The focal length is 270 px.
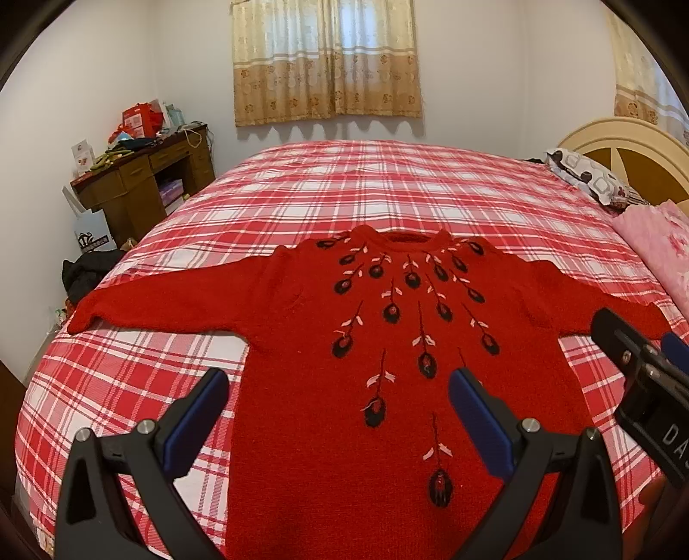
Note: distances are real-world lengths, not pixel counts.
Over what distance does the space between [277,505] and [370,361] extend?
0.516 ft

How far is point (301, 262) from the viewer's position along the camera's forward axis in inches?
14.66

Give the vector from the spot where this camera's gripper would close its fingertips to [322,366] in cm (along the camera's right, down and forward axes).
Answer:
(-1.3, 3.7, 11.5)

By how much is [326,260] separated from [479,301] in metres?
0.216

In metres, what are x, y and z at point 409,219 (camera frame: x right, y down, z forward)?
(0.136, -0.134, 0.461)

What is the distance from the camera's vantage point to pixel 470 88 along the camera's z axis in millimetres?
1380

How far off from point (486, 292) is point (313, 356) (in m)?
0.236

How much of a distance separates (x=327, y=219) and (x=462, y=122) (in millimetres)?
1939

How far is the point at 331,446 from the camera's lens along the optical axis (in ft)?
0.609

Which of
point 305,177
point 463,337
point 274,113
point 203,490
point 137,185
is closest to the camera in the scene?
point 203,490

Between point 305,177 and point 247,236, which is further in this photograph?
point 305,177

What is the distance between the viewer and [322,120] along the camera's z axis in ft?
5.761

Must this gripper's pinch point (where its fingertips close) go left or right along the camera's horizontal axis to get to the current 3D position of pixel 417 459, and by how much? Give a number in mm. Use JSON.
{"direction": "right", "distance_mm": 64}

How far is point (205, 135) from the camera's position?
5.811ft

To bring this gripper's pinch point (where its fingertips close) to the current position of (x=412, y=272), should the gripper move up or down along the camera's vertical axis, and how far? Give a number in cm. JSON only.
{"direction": "up", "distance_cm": 6.2}

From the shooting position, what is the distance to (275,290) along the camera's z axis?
1.082 feet

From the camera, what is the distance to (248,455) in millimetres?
179

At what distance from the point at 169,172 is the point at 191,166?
192mm

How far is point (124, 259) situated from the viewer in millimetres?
435

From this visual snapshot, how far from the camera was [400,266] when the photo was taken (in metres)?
0.351

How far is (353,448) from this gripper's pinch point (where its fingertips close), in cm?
10.5

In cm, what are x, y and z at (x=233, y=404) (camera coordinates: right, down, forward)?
(-9.6, 10.5, 21.7)

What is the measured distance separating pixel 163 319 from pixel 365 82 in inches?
79.49

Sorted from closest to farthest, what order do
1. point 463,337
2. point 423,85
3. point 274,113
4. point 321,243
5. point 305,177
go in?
point 463,337 < point 321,243 < point 305,177 < point 423,85 < point 274,113

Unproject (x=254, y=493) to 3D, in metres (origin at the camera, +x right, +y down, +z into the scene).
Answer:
(-0.064, 0.157, 0.154)

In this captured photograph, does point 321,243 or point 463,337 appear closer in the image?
point 463,337

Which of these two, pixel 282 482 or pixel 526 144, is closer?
pixel 282 482
